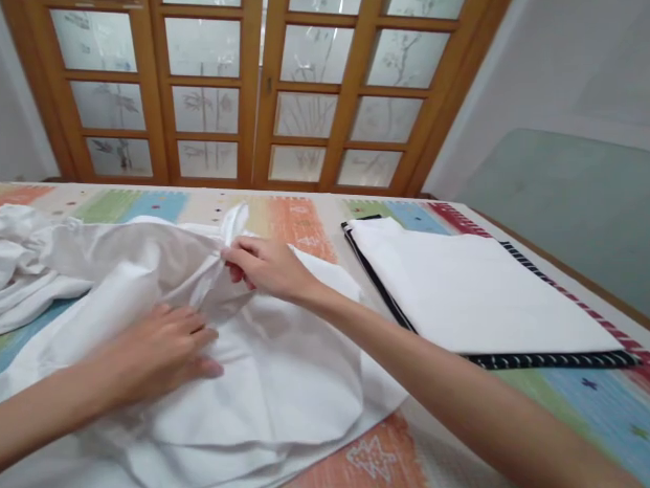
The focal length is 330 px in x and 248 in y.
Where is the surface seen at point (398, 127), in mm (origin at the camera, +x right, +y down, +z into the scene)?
(468, -992, 2132)

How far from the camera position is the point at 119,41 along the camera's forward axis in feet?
4.624

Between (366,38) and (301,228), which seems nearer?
(301,228)

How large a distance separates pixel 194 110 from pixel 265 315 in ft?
6.337

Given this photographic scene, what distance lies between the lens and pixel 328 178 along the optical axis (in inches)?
93.58

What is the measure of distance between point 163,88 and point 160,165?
0.653 m

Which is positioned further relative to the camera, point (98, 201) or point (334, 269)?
point (98, 201)

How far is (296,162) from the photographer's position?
2.256m

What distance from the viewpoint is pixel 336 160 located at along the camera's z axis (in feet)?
7.421

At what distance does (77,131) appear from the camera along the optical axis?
5.702 ft

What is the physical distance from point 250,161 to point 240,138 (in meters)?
0.223

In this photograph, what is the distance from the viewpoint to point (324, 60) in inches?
69.60

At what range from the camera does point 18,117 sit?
1.543 meters

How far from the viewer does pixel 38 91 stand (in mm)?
1479

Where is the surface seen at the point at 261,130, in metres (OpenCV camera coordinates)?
(-0.399, -0.977, 1.996)

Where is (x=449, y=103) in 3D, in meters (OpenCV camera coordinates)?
(0.757, -1.150, 2.079)

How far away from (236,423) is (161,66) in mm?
2147

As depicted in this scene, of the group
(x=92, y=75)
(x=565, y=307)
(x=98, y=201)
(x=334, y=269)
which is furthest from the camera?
(x=92, y=75)

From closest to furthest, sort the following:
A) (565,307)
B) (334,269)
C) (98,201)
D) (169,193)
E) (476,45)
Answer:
(334,269) < (565,307) < (98,201) < (169,193) < (476,45)

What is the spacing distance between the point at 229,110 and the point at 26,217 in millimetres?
1823

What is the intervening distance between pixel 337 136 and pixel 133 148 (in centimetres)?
137.4

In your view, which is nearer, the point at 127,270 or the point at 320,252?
the point at 127,270

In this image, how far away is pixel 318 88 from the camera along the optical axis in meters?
1.865
